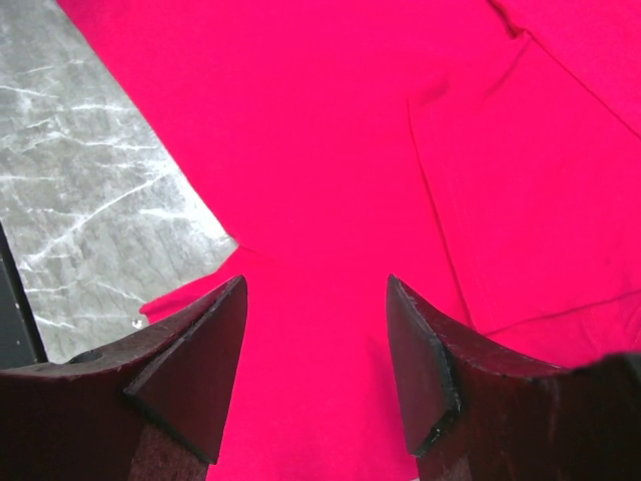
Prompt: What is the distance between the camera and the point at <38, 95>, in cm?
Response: The camera is 30 cm from the point at <38, 95>.

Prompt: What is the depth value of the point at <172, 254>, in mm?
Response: Roughly 289 mm.

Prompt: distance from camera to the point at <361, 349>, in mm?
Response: Looks like 278 mm.

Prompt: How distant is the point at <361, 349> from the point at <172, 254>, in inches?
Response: Estimated: 6 in.

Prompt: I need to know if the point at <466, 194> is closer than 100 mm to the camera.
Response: no

